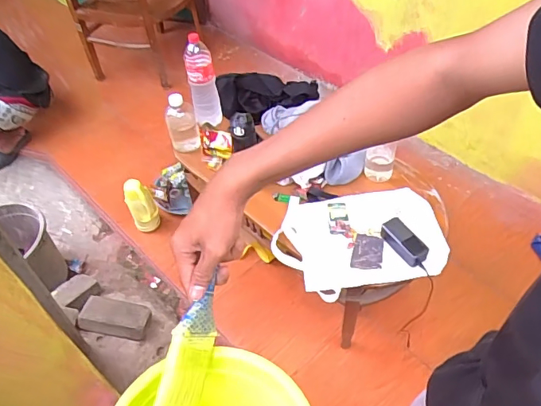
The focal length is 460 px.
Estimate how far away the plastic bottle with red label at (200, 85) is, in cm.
156.4
